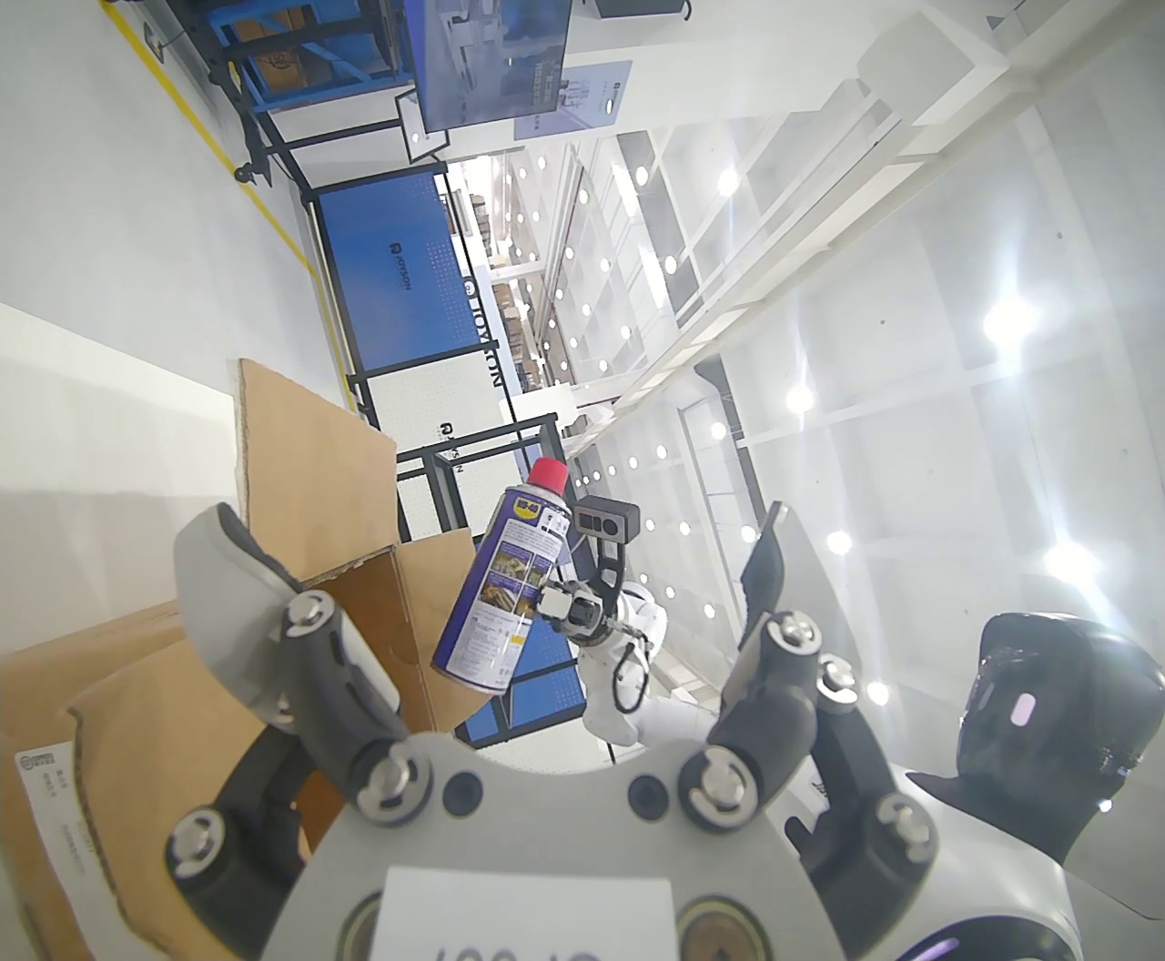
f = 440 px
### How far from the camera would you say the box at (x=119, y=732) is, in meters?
Roughly 0.181m

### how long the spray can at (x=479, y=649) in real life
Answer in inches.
Roughly 7.6in

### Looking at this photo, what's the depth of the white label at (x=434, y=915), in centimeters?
Roughly 4.7cm

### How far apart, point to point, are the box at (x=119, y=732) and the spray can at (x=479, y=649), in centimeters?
Roughly 20.2cm

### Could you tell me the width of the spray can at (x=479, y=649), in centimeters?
Roughly 5.8cm

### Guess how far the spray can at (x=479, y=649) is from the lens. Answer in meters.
Roughly 0.326m

